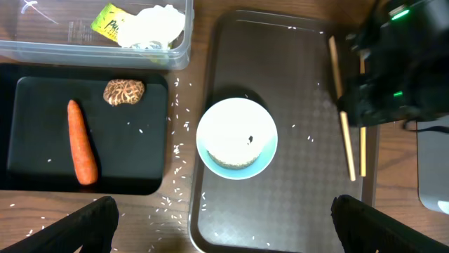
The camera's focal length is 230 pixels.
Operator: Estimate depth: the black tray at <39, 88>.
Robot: About 37.3 centimeters
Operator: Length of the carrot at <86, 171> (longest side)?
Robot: About 13.0 centimeters
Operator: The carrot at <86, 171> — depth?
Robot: About 34.4 centimeters
